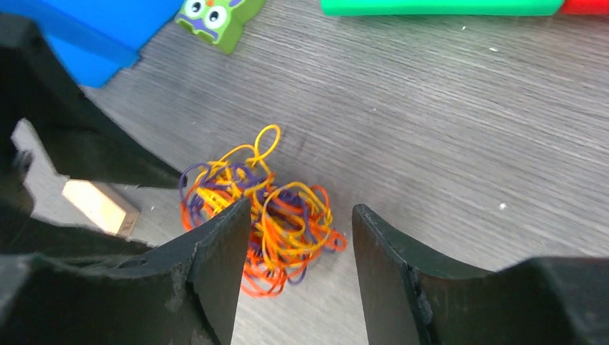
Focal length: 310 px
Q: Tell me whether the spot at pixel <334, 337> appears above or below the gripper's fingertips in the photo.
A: Below.
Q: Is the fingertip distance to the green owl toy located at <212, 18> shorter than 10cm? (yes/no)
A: No.
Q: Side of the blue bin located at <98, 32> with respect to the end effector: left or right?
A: Left.
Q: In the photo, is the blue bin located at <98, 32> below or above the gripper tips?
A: Above.
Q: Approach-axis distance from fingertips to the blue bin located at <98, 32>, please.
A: 5.8in.
